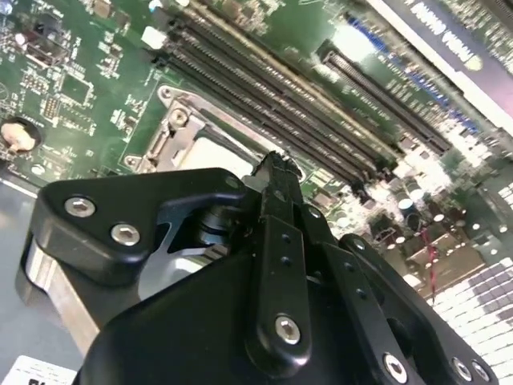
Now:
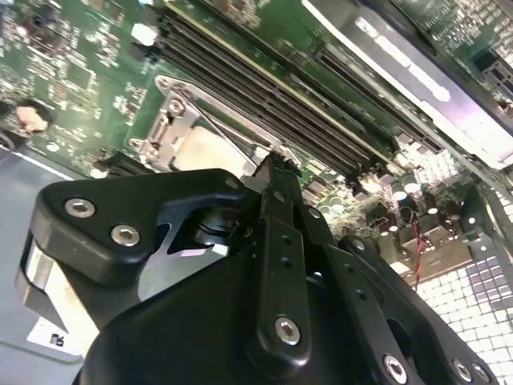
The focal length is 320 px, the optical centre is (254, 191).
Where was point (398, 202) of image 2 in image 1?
[403, 211]
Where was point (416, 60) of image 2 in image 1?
[450, 28]
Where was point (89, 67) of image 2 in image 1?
[87, 79]
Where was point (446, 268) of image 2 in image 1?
[459, 276]
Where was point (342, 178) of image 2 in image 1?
[347, 189]
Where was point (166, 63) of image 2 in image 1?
[170, 73]
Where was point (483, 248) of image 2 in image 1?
[494, 251]
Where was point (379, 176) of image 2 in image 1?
[387, 181]
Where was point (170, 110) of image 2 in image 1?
[172, 121]
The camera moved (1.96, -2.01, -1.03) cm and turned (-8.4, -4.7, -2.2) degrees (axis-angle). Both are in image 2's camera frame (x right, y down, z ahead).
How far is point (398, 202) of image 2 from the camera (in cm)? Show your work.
Same point in image 1: (403, 211)
Lens distortion: small
Corrected for the turn = (403, 211) rotated by (8.4, 4.7, 2.2) degrees = (436, 170)
Shift in x = 436 − 398 = 38 px
Pixels from centre = 436 − 254 = 182 px
Depth = (focal length × move right − pixels from centre × move ahead) / shift = (320 × 1.96 − 182 × (-1.03)) / 38 = (627.2 − (-187.46)) / 38 = 814.66 / 38 = 21.4 cm
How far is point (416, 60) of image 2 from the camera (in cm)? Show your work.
Same point in image 1: (450, 28)
Lens distortion: small
Corrected for the turn = (450, 28) rotated by (8.4, 4.7, 2.2) degrees = (518, -39)
Shift in x = 518 − 416 = 102 px
Pixels from centre = 518 − 254 = 264 px
Depth = (focal length × move right − pixels from centre × move ahead) / shift = (320 × 1.96 − 264 × (-1.03)) / 102 = (627.2 − (-271.92)) / 102 = 899.12 / 102 = 8.8 cm
